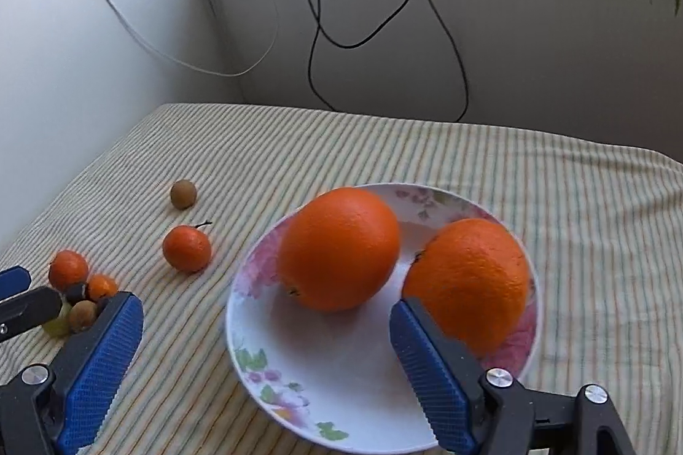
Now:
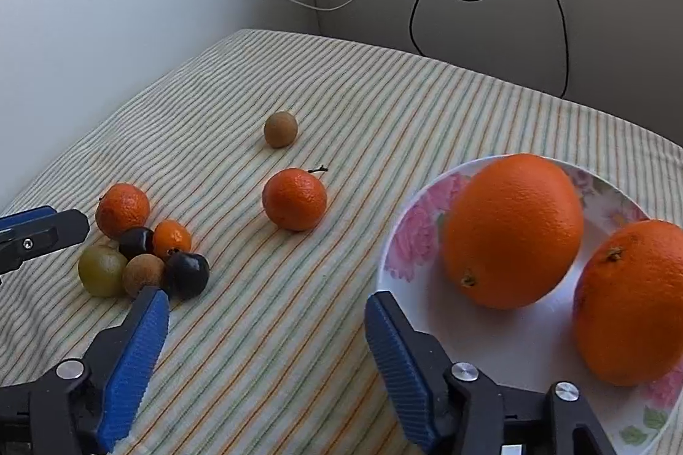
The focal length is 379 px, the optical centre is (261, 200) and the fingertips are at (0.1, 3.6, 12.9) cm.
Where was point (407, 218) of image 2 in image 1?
[256, 252]
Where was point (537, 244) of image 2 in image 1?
[345, 256]
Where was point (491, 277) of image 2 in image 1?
[312, 287]
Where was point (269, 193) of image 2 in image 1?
[166, 247]
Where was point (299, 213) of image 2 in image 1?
[189, 259]
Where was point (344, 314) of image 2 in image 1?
[221, 328]
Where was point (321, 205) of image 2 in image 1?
[206, 251]
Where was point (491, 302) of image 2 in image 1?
[319, 307]
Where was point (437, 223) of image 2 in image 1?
[280, 252]
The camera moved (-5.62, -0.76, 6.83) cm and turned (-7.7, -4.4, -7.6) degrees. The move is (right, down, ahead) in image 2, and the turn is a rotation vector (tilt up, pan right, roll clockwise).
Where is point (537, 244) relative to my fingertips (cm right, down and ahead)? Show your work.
In image 1: (345, 256)
Lens distortion: too large to triangulate
Depth ≈ 11.5 cm
Right of the camera ≈ 10.5 cm
Down from the camera ≈ 1.6 cm
From the fingertips = (right, down, depth) − fingertips = (10.5, 1.6, 11.5) − (0.1, 3.6, 12.9) = (10.4, -2.0, -1.4) cm
Between the fingers? no
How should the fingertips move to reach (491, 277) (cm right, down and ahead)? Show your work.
In image 1: (312, 287)
Lens distortion: too large to triangulate
Depth ≈ 12.7 cm
Right of the camera ≈ 9.1 cm
Down from the camera ≈ 3.0 cm
From the fingertips = (right, down, depth) − fingertips = (9.1, 3.0, 12.7) − (0.1, 3.6, 12.9) = (9.0, -0.6, -0.2) cm
Between the fingers? no
